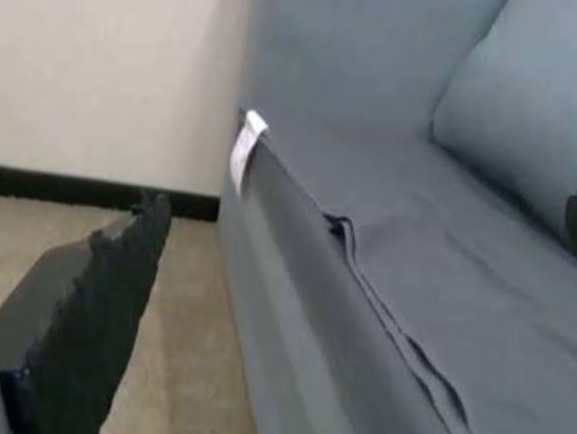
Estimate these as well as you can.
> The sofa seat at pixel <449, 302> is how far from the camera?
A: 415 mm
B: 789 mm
A
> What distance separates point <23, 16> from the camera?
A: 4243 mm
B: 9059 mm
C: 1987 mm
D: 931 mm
D
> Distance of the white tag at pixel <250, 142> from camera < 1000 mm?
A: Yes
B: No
A
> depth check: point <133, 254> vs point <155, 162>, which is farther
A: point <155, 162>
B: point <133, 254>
A
